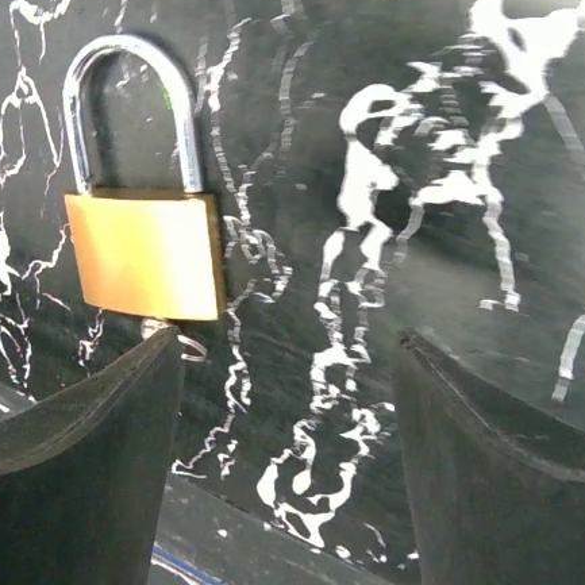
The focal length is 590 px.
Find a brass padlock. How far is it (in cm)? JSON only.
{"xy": [146, 250], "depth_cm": 23.2}
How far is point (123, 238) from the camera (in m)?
0.234
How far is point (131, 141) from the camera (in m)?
0.235
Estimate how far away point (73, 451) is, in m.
0.078
